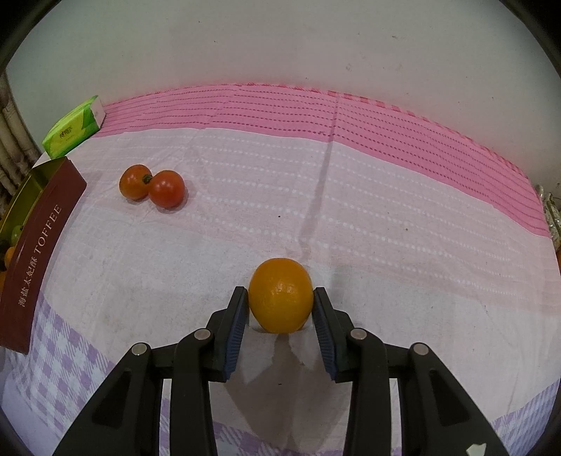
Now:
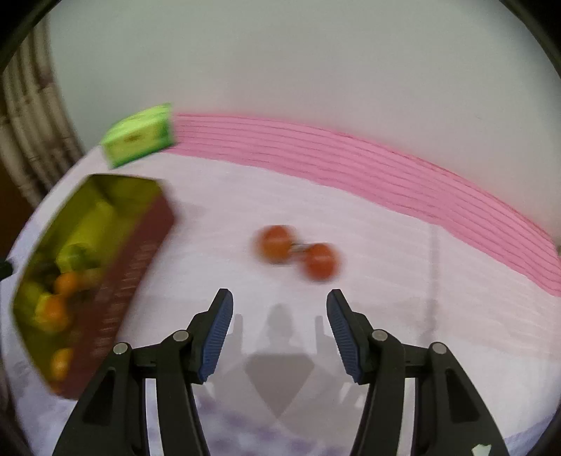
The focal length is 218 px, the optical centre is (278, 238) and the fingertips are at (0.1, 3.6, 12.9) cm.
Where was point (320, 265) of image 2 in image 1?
[159, 192]
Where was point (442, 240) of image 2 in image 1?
[337, 154]
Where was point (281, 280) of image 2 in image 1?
[141, 215]
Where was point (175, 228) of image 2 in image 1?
[83, 192]
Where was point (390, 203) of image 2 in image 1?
[277, 130]
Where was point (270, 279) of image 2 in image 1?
[131, 215]
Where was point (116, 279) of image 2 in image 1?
[34, 239]
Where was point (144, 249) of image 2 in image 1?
[54, 211]
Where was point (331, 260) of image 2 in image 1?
[166, 185]
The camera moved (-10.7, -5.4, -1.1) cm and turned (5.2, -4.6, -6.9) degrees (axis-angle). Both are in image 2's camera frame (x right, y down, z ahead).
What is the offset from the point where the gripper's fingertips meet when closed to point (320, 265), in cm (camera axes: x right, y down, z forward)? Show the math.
In image 1: (159, 192)
Lens distortion: too large to triangulate
Depth by eye: about 16.6 cm
Right of the camera = (x - centre x) * depth / focal length = (320 - 278) * 16.6 / 218 = 3.2 cm
Down from the camera = (y - centre y) * depth / focal length = (265 - 238) * 16.6 / 218 = 2.1 cm
Offset = (right, down, depth) - fingertips = (3.2, 2.1, 16.6) - (0.1, 3.6, 12.9) = (3.1, -1.5, 3.7) cm
Would closing now pinch that exact spot? no
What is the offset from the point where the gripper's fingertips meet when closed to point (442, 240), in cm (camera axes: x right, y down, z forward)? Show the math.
In image 1: (337, 154)
Lens distortion: too large to triangulate
Depth by eye: about 20.3 cm
Right of the camera: about 19.3 cm
Down from the camera: about 0.3 cm
Offset = (right, down, depth) - fingertips = (19.3, 0.3, 20.3) - (0.1, 3.6, 12.9) = (19.2, -3.3, 7.4) cm
Would closing now pinch that exact spot? no
